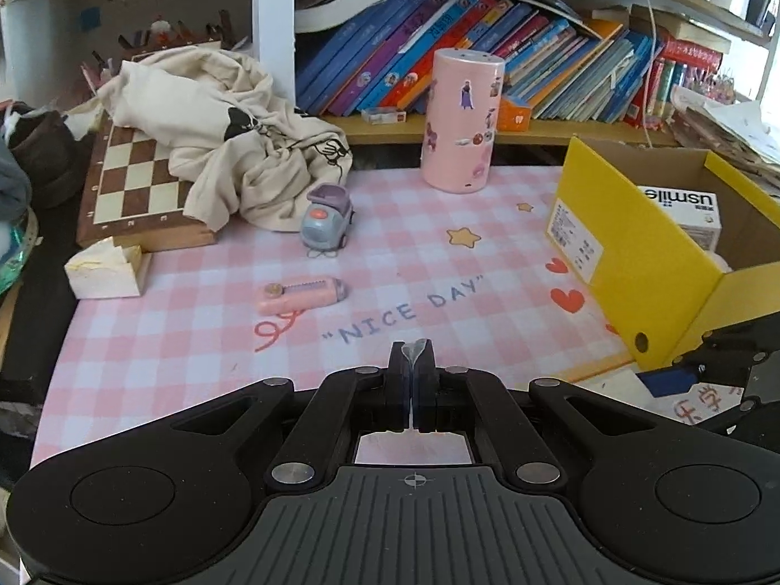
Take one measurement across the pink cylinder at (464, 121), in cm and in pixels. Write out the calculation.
Real size ≈ 8.1 cm
Edges: (426, 116), (495, 126)
Size in the image = √((495 - 426)² + (126 - 116)²) = 70 px
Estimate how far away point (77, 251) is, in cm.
30.6
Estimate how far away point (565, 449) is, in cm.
7.1
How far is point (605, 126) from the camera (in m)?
0.68
